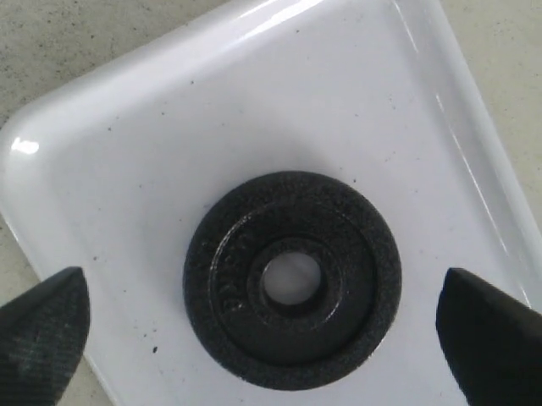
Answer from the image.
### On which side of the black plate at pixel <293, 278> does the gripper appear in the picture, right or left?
left

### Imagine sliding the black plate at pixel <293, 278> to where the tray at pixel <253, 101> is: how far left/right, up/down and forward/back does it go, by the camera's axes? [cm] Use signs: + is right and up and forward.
(-1.8, 7.8, -0.4)

